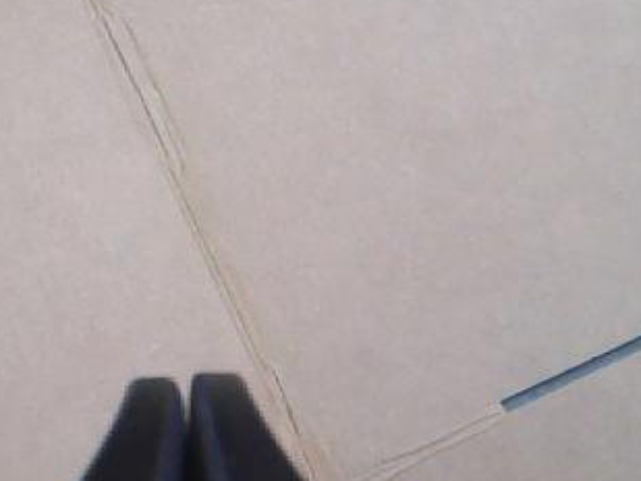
### I'd like to know the distance between the board at (x=457, y=110) and point (x=32, y=185). Give it in cm.
Straight line: 14 cm.

### depth of the board at (x=457, y=110)
Give it in cm.
It's 34 cm away.

### Say the depth of point (x=152, y=243). Give it in cm.
About 33 cm.

### I'd like the distance from the camera to point (x=438, y=463). Give it in cm.
I'd say 30 cm.

### Let me check the distance from point (x=606, y=5) to point (x=152, y=243). Give it in cm.
I get 17 cm.

